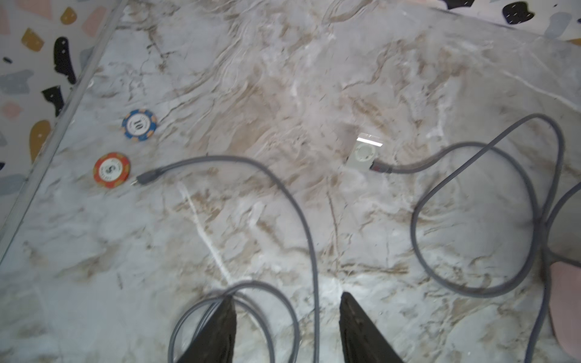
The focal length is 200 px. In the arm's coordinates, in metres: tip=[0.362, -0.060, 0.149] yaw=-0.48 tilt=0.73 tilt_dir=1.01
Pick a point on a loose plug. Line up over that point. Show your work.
Loose plug: pixel (146, 178)
Where the gripper would land: (278, 270)
Offset right in the picture ≈ -0.152 m
Offset up in the picture ≈ 0.095 m
Picture right, in the arm's axes = (cos(yaw), sin(yaw)) = (cos(-0.48), sin(-0.48)) = (0.887, -0.462)
Picture up, in the arm's axes = (-sin(yaw), cos(yaw)) = (0.462, 0.887)
Move = offset right × picture right + offset up × picture up = -0.152 × (0.887, -0.462) + 0.095 × (0.462, 0.887) = (-0.091, 0.154) m
New position = tip + move = (0.362, -0.060) + (-0.091, 0.154) = (0.271, 0.094) m
Distance to move = √((-0.091)² + 0.154²) = 0.179 m
Lined up already (within 0.02 m)? 0.179 ≥ 0.02, so no
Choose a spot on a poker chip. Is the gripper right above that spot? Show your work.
Poker chip: pixel (111, 170)
Where the gripper would land: (278, 270)
Offset right in the picture ≈ -0.198 m
Offset up in the picture ≈ 0.105 m
Picture right, in the arm's axes = (cos(yaw), sin(yaw)) = (cos(-0.48), sin(-0.48)) = (0.887, -0.462)
Picture up, in the arm's axes = (-sin(yaw), cos(yaw)) = (0.462, 0.887)
Move = offset right × picture right + offset up × picture up = -0.198 × (0.887, -0.462) + 0.105 × (0.462, 0.887) = (-0.127, 0.185) m
New position = tip + move = (0.362, -0.060) + (-0.127, 0.185) = (0.235, 0.125) m
Distance to move = √((-0.127)² + 0.185²) = 0.224 m
Lined up (within 0.02 m)? 0.224 ≥ 0.02, so no
